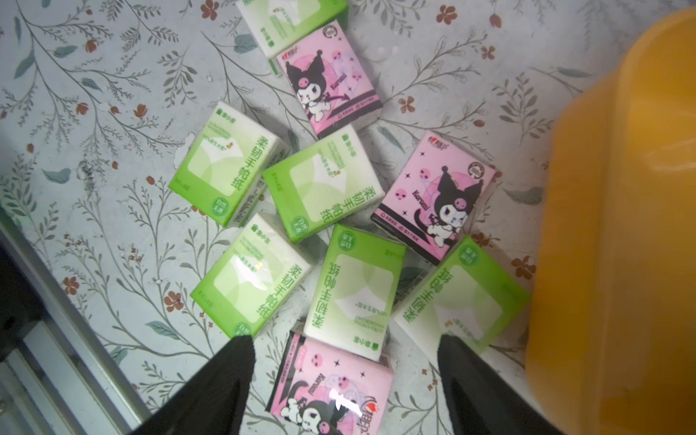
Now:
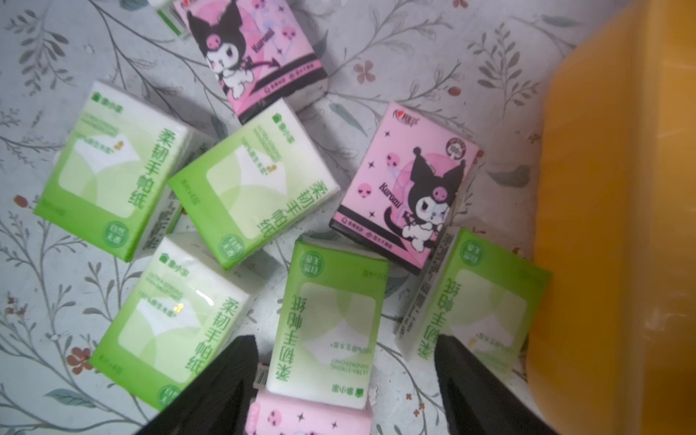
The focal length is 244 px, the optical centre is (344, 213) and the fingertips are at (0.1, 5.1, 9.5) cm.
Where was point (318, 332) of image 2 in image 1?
[347, 293]
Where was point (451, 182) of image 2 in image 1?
[470, 196]
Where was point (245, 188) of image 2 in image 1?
[316, 184]
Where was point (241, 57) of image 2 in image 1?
[322, 93]
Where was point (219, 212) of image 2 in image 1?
[295, 199]
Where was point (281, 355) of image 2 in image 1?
[317, 307]
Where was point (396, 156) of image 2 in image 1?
[427, 171]
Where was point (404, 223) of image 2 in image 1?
[429, 223]
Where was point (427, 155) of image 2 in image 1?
[452, 173]
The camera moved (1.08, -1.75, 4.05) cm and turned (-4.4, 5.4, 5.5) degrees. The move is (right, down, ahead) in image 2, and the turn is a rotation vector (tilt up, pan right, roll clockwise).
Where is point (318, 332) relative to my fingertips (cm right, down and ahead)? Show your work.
In image 1: (347, 293)
Lens distortion: small
With the camera's turn undone = (347, 293) rotated by (4.4, -5.4, -5.5) degrees = (331, 273)
Disparity in y = 273 - 332 = -59 px
Pixels from centre = 273 - 213 = 60 px
Depth = (focal length · move down - pixels from centre · move ahead) / disparity = (244 · (-1.75) - 60 · 4.05) / (-59) = (-427 - 243) / (-59) = -670 / (-59) = 11.4 cm
Right of the camera ≈ -1.2 cm
Down from the camera ≈ 5.2 cm
Offset = (right, down, depth) - fingertips = (-1.2, 5.2, 11.4) - (0.1, 5.1, 9.5) = (-1.3, 0.1, 1.9) cm
Between the fingers? no
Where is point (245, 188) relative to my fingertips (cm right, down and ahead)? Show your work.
In image 1: (316, 184)
Lens distortion: small
With the camera's turn undone = (316, 184) rotated by (4.4, -5.4, -5.5) degrees = (288, 168)
Disparity in x = 288 - 245 = 43 px
Pixels from centre = 288 - 344 = -56 px
Depth = (focal length · move right - pixels from centre · move ahead) / disparity = (244 · 1.08 - (-56) · 4.05) / 43 = (263.52 - (-226.8)) / 43 = 490.32 / 43 = 11.4 cm
Right of the camera = (x - centre x) · depth / focal length = (245 - 344) · 11.4 / 244 = -4.6 cm
Down from the camera = (y - centre y) · depth / focal length = (188 - 213) · 11.4 / 244 = -1.2 cm
Offset = (right, down, depth) - fingertips = (-4.6, -1.2, 11.4) - (0.1, 5.1, 9.5) = (-4.7, -6.3, 1.9) cm
Between the fingers? no
